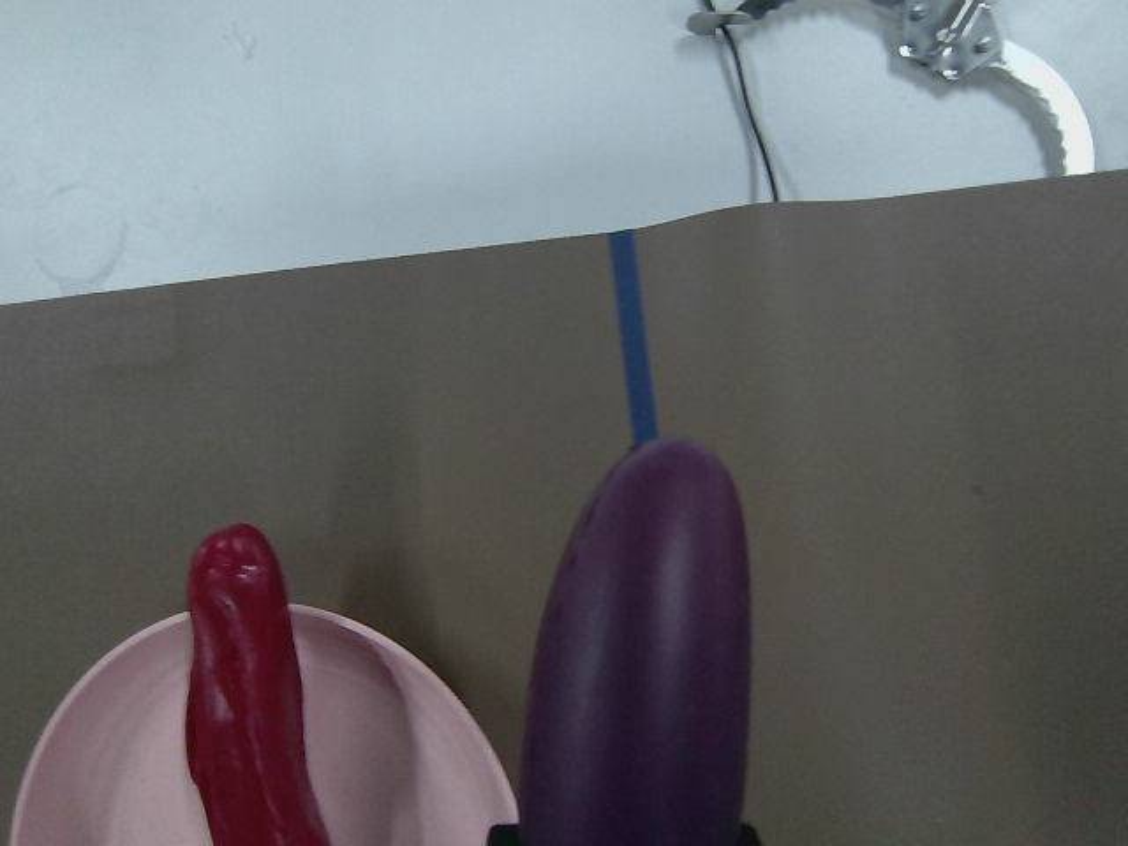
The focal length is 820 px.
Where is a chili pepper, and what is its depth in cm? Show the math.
Position in the image: (244, 739)
Opposite edges: (188, 701), (299, 682)
Apparent span = sqrt((299 - 188)^2 + (701 - 682)^2) = 113 px
Physical span: about 3.7 cm
Depth = focal length * physical span / apparent span = 820 * 3.7 / 113 = 26.8 cm
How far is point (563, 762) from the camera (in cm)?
13.3
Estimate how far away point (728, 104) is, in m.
0.430
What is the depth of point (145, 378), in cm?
35.2
